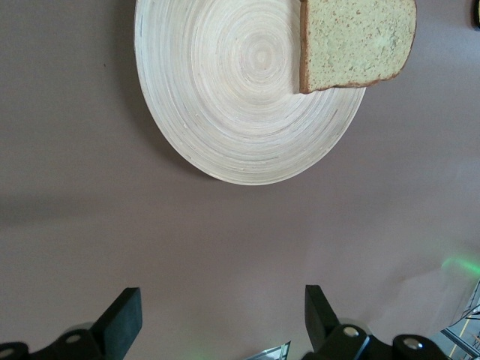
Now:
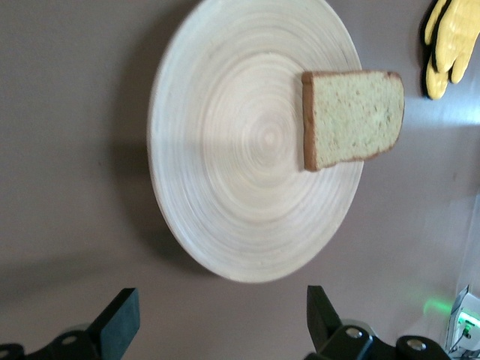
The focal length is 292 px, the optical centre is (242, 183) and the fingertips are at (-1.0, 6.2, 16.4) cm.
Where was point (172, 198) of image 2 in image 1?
[158, 98]
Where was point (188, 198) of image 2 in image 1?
[173, 101]
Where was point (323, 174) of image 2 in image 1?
[320, 98]
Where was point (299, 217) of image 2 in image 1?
[289, 136]
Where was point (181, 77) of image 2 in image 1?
out of view
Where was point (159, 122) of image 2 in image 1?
[143, 28]
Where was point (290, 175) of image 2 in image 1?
[283, 96]
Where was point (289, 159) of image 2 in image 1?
[282, 79]
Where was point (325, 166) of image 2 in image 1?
[317, 89]
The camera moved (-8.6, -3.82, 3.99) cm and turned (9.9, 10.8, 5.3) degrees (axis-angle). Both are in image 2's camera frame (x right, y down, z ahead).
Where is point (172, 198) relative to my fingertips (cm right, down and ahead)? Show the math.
Match in image 1: (158, 98)
Lens distortion: small
Corrected for the turn = (158, 98) rotated by (-9.9, -10.8, -5.3) degrees = (92, 157)
Disparity in x = 92 - 172 = -80 px
Pixels from centre = 92 - 242 = -150 px
Depth = (focal length × move right - pixels from centre × move ahead) / disparity = (292 × (-8.6) - (-150) × 3.99) / (-80) = (-2511.2 - (-598.5)) / (-80) = -1912.7 / (-80) = 23.9 cm
Right of the camera = (x - centre x) × depth / focal length = (172 - 242) × 23.9 / 292 = -5.7 cm
Down from the camera = (y - centre y) × depth / focal length = (198 - 183) × 23.9 / 292 = 1.2 cm
Offset = (right, down, depth) - fingertips = (-5.7, 1.2, 23.9) - (-1.0, 6.2, 16.4) = (-4.7, -5.0, 7.5) cm
Between the fingers? no
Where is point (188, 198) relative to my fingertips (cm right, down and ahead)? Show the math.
Match in image 1: (173, 101)
Lens distortion: small
Corrected for the turn = (173, 101) rotated by (-9.9, -10.8, -5.3) degrees = (109, 159)
Disparity in x = 109 - 188 = -79 px
Pixels from centre = 109 - 242 = -133 px
Depth = (focal length × move right - pixels from centre × move ahead) / disparity = (292 × (-8.6) - (-133) × 3.99) / (-79) = (-2511.2 - (-530.67)) / (-79) = -1980.53 / (-79) = 25.1 cm
Right of the camera = (x - centre x) × depth / focal length = (188 - 242) × 25.1 / 292 = -4.6 cm
Down from the camera = (y - centre y) × depth / focal length = (198 - 183) × 25.1 / 292 = 1.3 cm
Offset = (right, down, depth) - fingertips = (-4.6, 1.3, 25.1) - (-1.0, 6.2, 16.4) = (-3.6, -4.9, 8.7) cm
Between the fingers? no
